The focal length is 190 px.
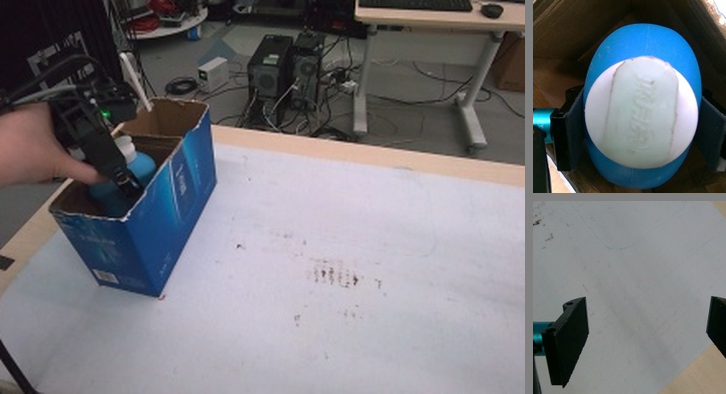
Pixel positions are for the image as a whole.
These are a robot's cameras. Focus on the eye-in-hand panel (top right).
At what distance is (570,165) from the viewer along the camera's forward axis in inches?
2.96

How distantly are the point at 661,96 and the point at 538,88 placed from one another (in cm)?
7.5

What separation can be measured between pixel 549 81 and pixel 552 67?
24mm

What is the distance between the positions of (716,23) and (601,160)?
76 millimetres

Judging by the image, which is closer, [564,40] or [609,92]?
[609,92]

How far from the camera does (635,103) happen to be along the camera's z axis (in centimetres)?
6.7

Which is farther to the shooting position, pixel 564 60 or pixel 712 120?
pixel 564 60

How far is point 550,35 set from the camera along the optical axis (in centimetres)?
11.1

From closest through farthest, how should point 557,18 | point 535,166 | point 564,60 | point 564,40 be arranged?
point 535,166 → point 557,18 → point 564,40 → point 564,60

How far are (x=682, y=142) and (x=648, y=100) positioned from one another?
21 millimetres

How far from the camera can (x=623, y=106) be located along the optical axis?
67 millimetres

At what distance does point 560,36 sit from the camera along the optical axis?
0.12m

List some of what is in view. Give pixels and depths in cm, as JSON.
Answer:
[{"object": "white oval cap", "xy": [642, 116], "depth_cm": 6.8}]

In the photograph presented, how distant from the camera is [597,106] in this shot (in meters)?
0.07

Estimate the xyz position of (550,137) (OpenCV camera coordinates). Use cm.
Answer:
(-3.2, 1.7, 7.4)

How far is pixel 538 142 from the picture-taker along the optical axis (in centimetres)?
6.3

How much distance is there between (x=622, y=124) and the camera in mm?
69

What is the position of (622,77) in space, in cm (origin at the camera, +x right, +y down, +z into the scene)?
(-0.3, -0.7, 6.5)
